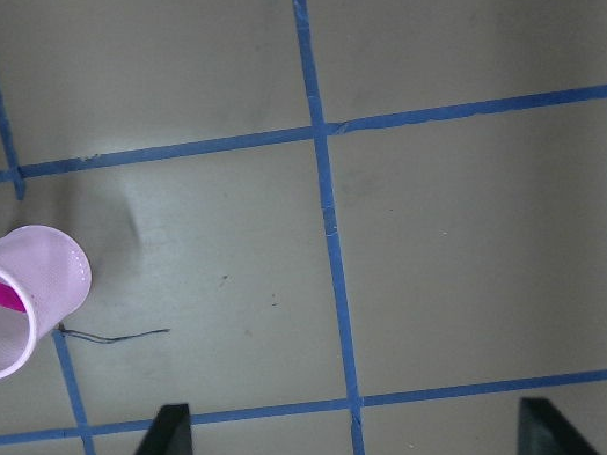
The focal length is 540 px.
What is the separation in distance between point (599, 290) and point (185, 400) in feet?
1.200

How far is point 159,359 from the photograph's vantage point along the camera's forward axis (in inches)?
18.64

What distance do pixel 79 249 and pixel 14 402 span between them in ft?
0.537

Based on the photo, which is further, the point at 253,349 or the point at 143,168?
the point at 253,349

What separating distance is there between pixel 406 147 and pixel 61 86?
0.270m

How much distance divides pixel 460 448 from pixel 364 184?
0.258m

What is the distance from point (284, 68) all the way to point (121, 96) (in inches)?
5.05

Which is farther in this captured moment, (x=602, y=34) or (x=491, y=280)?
(x=491, y=280)

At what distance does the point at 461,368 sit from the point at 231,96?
29.9cm

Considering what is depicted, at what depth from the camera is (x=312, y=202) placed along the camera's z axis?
0.433 m

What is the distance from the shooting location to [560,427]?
0.126 m

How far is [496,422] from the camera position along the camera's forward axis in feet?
1.566

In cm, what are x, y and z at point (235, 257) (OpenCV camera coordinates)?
(-5.6, 2.5, 44.7)

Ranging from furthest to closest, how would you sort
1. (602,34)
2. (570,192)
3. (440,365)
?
(440,365) → (570,192) → (602,34)

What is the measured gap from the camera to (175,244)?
446 mm

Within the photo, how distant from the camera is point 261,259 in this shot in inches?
17.58

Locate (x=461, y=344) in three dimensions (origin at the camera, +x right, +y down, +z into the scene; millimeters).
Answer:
(135, 100, 459)

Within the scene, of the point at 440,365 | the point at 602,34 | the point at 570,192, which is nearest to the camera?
the point at 602,34

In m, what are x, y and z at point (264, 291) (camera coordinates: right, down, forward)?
(-0.033, 0.053, 0.454)

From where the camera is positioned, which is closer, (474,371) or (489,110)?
(489,110)

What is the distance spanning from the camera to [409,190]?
0.427m

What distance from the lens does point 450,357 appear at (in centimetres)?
46.3

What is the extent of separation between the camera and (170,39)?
0.405m
